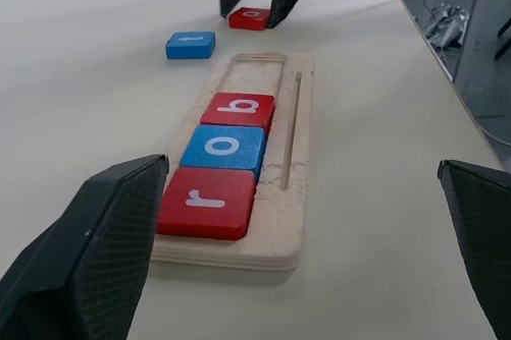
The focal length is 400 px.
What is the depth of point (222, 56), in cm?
24.8
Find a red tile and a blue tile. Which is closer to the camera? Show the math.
Red tile: at (207, 203), depth ≈ 13.0 cm
Blue tile: at (216, 147), depth ≈ 15.6 cm
Compare the depths: 13.0 < 15.6
Closer to the camera: red tile
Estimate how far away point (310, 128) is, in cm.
19.1
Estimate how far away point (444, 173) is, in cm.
10.2
